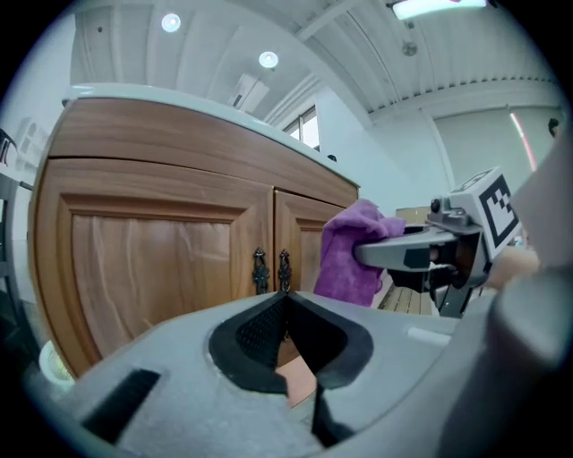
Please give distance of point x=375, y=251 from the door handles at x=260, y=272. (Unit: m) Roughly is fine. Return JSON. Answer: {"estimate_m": 0.13}
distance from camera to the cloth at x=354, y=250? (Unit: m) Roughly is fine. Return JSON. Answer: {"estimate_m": 0.14}
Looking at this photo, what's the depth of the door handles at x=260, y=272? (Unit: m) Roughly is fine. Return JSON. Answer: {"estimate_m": 0.15}
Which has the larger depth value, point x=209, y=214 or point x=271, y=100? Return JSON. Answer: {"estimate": "point x=271, y=100"}
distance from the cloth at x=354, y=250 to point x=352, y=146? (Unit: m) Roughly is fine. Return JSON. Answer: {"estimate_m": 3.03}
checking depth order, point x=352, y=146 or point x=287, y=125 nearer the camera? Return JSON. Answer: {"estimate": "point x=352, y=146"}
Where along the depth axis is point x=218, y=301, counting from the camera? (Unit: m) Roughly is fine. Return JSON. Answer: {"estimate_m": 0.13}
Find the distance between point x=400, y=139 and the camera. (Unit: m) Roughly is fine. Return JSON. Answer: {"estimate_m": 1.64}
